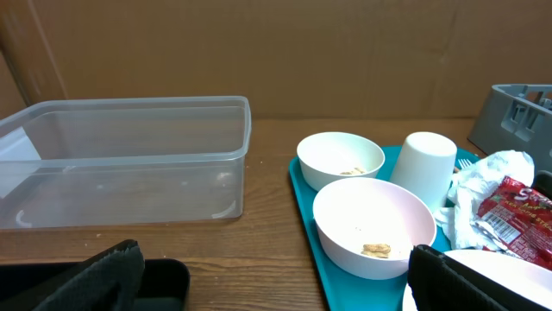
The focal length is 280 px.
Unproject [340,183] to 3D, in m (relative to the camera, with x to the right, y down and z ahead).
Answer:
(0.073, 0.032, 0.328)

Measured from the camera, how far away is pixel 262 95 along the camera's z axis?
1.955ft

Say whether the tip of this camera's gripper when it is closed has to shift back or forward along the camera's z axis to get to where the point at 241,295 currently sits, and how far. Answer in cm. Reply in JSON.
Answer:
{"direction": "forward", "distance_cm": 16.3}

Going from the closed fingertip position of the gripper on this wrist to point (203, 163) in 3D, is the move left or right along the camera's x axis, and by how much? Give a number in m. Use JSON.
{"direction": "left", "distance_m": 0.076}

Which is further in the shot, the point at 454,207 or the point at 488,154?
the point at 488,154

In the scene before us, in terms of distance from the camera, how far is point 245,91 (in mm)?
590

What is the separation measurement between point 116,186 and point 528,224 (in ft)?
1.376

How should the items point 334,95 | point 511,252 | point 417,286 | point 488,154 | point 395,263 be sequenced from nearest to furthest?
point 417,286 < point 395,263 < point 511,252 < point 488,154 < point 334,95

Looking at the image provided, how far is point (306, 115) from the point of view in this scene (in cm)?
62.0

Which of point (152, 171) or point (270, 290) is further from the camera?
point (152, 171)

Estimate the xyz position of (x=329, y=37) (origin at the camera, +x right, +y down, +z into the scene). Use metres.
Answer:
(0.099, -0.230, 0.541)

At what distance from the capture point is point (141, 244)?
0.307m

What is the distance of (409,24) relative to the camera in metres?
0.532

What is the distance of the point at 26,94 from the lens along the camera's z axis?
58.7 cm

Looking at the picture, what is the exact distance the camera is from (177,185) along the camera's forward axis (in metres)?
0.306

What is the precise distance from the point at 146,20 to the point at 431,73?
0.575m

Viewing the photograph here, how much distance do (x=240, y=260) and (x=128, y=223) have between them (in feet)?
0.490

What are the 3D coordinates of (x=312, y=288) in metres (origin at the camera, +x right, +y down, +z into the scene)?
(0.033, 0.126, 0.266)

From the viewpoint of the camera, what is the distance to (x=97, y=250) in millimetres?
299

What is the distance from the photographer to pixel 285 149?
19.84 inches

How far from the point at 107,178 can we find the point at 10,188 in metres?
0.103

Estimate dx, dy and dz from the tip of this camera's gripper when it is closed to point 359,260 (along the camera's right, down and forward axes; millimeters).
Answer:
(74, 60, 157)

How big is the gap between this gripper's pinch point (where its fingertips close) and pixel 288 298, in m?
0.189

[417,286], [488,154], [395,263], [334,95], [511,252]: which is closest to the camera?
[417,286]

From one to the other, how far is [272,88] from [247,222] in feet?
1.095

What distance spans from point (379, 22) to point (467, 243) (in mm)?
420

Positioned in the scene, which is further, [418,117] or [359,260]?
[418,117]
